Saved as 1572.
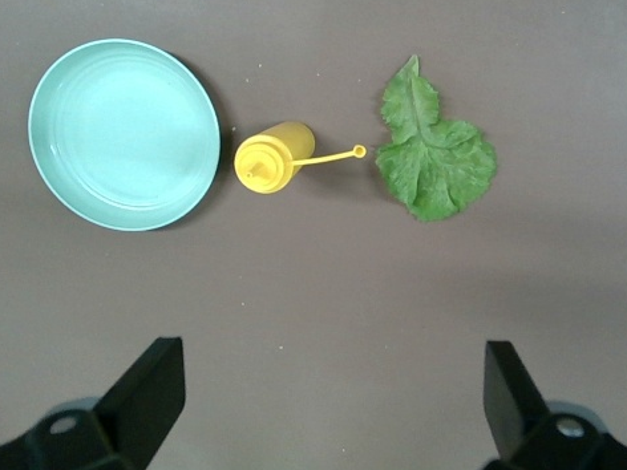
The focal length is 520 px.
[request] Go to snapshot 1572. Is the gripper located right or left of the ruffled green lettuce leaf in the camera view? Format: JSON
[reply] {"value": "left"}
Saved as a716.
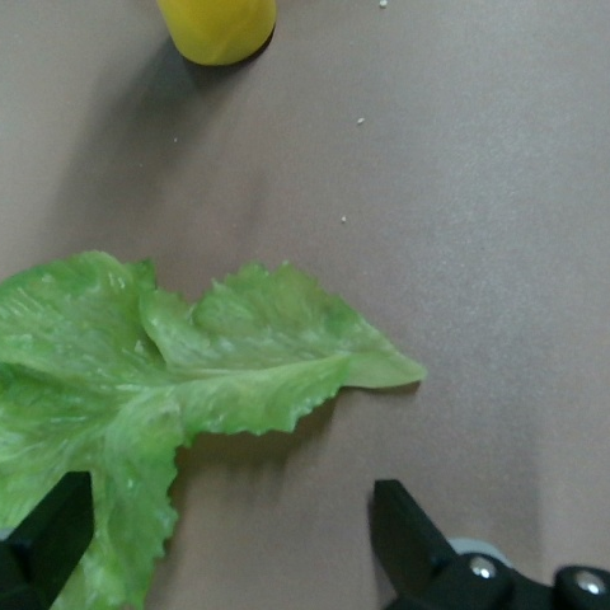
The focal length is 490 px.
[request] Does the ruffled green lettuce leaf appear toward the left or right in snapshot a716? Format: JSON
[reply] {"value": "left"}
